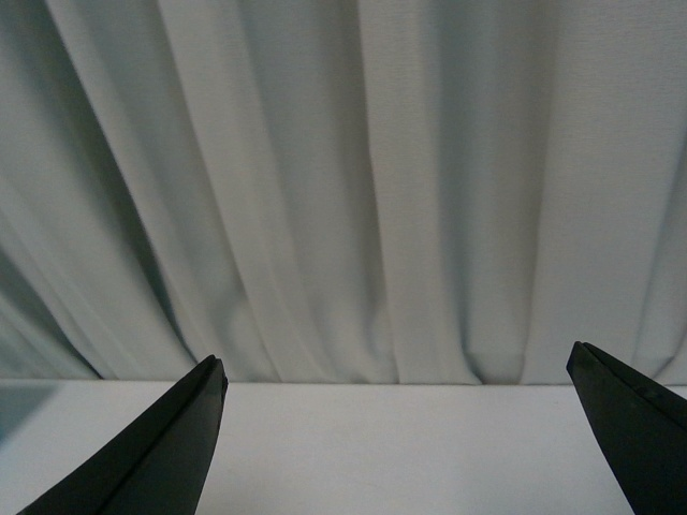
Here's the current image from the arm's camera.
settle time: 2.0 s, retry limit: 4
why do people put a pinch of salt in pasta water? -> It seasons the pasta as it cooks.
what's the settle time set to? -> The settle time is 2.0 s.
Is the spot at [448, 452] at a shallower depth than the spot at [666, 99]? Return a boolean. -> False
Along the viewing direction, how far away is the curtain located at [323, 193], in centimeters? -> 34.6 cm
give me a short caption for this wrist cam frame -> A gripper's view of a bare white surface with pale hanging fabric behind it.
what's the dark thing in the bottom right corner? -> It's one of the gripper's black fingers.
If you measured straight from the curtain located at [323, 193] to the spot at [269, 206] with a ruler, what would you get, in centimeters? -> 4.5 cm
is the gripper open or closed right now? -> It's open, with the two fingers well apart.
